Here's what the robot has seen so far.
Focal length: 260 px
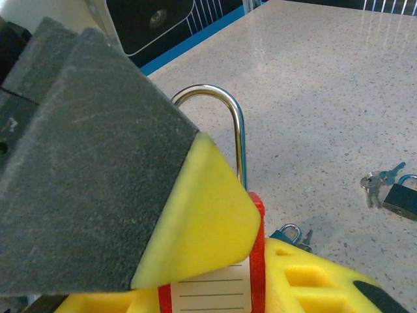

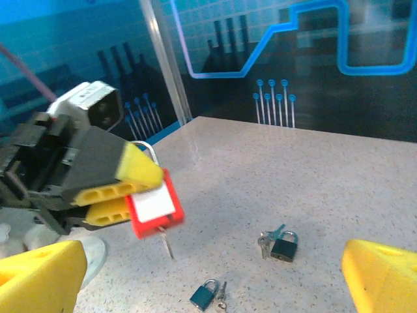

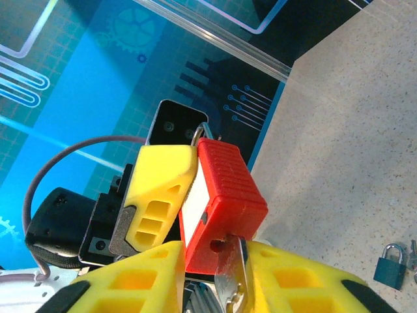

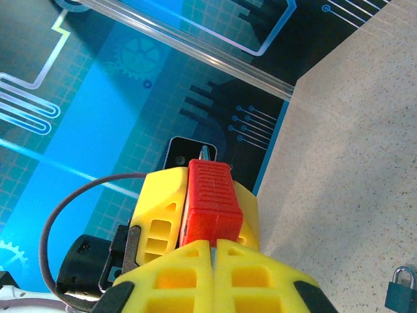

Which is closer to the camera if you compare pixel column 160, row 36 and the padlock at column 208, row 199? The padlock at column 208, row 199
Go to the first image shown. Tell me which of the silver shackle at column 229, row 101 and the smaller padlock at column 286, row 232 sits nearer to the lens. The silver shackle
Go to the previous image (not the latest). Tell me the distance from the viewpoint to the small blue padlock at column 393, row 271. Approximately 24.6 cm
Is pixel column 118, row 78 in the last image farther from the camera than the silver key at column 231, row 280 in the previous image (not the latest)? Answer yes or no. Yes
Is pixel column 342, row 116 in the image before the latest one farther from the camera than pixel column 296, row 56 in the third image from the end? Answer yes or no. No
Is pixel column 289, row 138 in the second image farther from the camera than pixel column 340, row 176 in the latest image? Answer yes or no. Yes
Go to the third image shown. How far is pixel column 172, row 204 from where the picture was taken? Approximately 11.9 cm
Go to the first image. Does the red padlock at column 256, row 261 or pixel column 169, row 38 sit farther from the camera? Pixel column 169, row 38
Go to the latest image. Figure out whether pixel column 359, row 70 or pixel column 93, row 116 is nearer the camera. Pixel column 359, row 70
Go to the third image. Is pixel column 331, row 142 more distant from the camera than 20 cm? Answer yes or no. Yes
